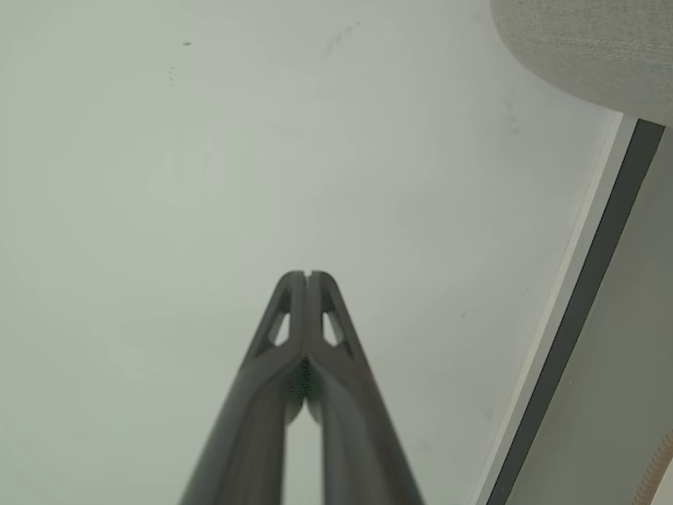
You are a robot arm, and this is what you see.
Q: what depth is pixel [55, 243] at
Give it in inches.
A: 22.7 in
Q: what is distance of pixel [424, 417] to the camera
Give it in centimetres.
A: 77.3 cm
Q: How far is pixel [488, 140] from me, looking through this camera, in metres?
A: 0.583 m
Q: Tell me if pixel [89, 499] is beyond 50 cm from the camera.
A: Yes
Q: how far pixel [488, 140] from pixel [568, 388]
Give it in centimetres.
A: 44.0 cm
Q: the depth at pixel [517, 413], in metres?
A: 0.781 m
